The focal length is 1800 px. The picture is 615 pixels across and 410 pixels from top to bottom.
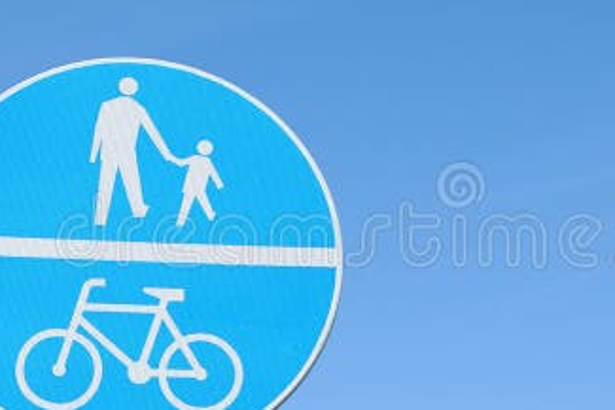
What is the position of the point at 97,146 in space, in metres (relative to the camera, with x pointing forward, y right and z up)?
(5.17, -0.60, 0.17)

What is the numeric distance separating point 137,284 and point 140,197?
249 millimetres

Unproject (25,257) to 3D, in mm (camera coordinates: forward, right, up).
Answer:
(5066, -791, -149)

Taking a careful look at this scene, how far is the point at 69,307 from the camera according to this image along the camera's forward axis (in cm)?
503

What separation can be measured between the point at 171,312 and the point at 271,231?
0.38 metres

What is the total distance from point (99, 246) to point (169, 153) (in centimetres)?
35

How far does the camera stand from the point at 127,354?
5.03 metres

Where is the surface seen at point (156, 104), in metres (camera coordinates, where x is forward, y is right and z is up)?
(5.24, -0.44, 0.29)

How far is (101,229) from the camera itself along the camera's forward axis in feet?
16.8

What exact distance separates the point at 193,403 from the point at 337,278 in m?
0.55

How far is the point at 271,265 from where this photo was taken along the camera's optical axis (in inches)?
205

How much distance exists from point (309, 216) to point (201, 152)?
0.37 m

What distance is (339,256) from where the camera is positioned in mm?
5213

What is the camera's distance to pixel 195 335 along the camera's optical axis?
5099mm

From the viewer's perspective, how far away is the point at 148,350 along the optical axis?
198 inches

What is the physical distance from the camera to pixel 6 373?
4972 millimetres

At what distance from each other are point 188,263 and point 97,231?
273 mm

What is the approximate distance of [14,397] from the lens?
195 inches
